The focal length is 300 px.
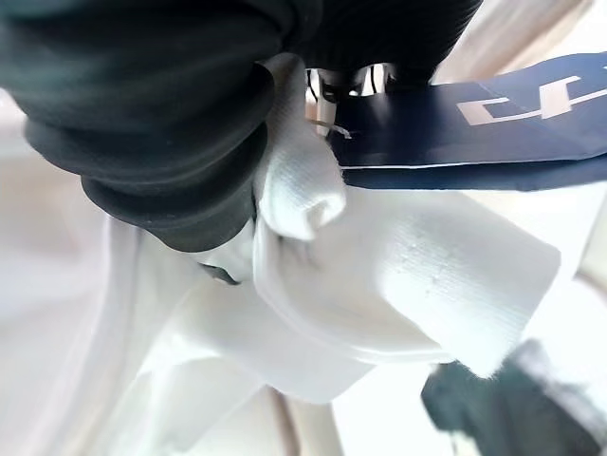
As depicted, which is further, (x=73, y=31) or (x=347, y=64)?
(x=347, y=64)

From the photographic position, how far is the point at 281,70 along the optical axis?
7.1cm

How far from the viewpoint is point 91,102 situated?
48 mm

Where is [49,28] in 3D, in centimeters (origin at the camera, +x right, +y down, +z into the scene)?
(-3.2, -2.9, 3.9)

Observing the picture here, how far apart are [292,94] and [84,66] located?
44 mm

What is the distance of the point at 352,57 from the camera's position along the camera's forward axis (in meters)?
0.11

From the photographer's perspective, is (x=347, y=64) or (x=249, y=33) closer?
(x=249, y=33)

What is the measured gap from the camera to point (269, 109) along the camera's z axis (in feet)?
0.22

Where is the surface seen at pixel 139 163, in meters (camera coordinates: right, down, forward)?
(-0.030, -0.015, 0.059)

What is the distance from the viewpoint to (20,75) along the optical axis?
0.151ft

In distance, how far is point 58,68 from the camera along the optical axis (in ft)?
0.14

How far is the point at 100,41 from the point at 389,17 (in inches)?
3.34

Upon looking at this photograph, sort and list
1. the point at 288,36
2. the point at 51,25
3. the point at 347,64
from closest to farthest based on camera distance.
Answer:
the point at 51,25 → the point at 288,36 → the point at 347,64

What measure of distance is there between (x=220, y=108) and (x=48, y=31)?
0.03 m

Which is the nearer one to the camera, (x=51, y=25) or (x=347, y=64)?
(x=51, y=25)

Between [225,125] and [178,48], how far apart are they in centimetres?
1.7

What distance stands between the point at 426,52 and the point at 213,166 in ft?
0.30

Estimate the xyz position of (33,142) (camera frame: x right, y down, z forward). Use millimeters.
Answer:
(-52, -20, 60)

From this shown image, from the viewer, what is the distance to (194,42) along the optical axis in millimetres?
46

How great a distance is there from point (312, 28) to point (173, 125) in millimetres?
34

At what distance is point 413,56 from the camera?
108 mm

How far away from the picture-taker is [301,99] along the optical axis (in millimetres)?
75

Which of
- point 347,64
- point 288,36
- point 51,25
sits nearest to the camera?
point 51,25
